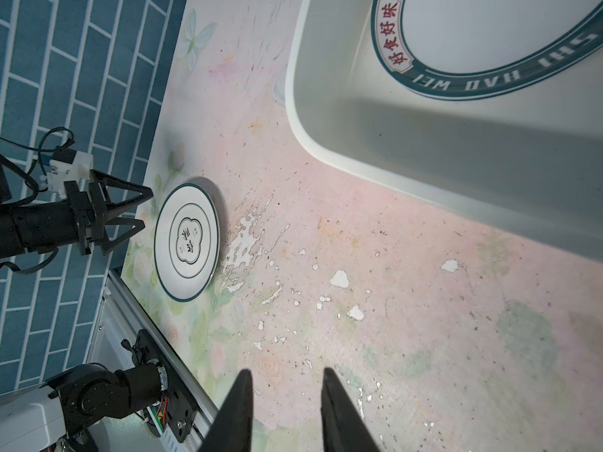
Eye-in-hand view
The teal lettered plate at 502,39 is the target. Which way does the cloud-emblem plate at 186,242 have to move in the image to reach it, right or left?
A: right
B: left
A: right
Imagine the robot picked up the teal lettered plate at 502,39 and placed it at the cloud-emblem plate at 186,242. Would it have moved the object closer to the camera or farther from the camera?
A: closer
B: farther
B: farther
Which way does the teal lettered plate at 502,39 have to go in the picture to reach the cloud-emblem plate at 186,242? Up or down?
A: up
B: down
B: down
